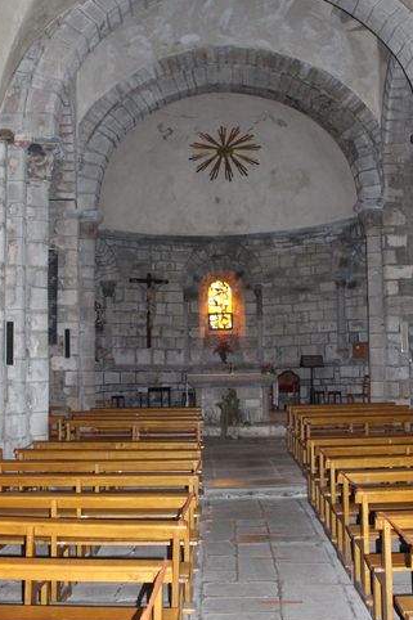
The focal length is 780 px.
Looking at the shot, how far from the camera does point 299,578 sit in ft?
21.2

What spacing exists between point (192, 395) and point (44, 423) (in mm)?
9923

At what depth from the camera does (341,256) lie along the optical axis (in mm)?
20640

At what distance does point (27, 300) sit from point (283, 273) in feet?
38.6

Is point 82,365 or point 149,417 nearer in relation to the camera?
point 149,417

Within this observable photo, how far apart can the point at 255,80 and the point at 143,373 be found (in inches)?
334

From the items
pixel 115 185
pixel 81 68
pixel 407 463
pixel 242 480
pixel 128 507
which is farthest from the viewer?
pixel 115 185

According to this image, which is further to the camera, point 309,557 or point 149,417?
point 149,417

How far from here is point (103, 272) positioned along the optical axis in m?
21.3

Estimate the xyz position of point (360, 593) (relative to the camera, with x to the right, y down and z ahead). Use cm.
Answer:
(112, 206, 581)

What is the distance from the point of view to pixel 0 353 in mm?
10480

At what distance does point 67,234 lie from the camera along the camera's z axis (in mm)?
16411

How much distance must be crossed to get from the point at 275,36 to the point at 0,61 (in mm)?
7567

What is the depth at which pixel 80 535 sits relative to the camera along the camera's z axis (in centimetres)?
467

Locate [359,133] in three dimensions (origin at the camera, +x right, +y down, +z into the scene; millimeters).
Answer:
(3258, -3762, 16417)

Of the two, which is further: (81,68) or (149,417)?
(81,68)

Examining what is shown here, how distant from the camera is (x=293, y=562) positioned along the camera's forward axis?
22.7ft

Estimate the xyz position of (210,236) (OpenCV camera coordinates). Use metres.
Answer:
(0.11, -2.12, 22.29)

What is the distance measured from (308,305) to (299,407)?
890 centimetres

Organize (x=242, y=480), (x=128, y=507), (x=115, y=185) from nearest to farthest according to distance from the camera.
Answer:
(x=128, y=507)
(x=242, y=480)
(x=115, y=185)

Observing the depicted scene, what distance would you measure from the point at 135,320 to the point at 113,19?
10714mm

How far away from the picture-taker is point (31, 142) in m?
11.0

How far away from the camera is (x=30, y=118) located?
434 inches
